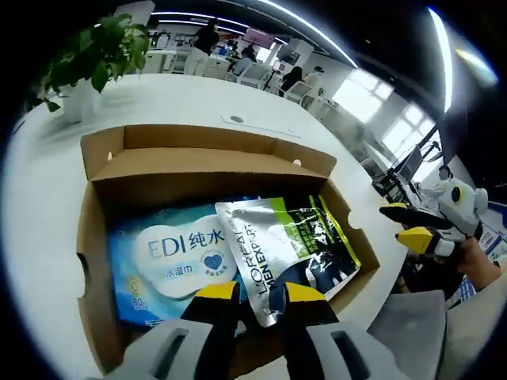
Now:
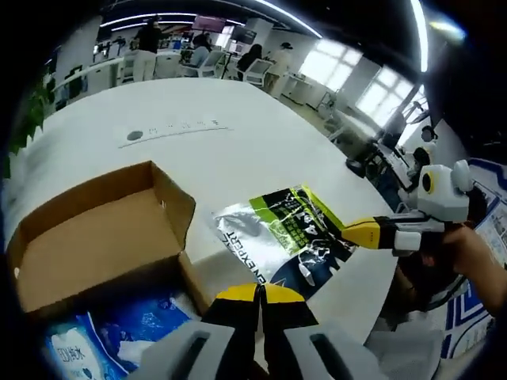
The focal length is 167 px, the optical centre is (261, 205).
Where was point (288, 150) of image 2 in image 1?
[336, 163]
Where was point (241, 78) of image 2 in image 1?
[281, 97]
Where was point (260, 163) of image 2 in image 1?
hidden
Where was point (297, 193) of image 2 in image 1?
moved
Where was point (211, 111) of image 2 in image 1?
[283, 121]
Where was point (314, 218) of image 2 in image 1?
moved
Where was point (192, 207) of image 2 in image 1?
[334, 161]
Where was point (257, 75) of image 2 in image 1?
[296, 97]
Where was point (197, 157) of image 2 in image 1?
hidden
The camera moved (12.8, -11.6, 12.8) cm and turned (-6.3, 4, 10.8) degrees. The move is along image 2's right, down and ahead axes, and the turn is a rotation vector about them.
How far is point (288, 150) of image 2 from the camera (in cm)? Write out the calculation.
In image 1: (336, 163)
Lens distortion: too large to triangulate
Depth ≈ 43.7 cm
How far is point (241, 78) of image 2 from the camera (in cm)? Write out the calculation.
In image 1: (281, 97)
Lens distortion: too large to triangulate
Depth ≈ 209.8 cm
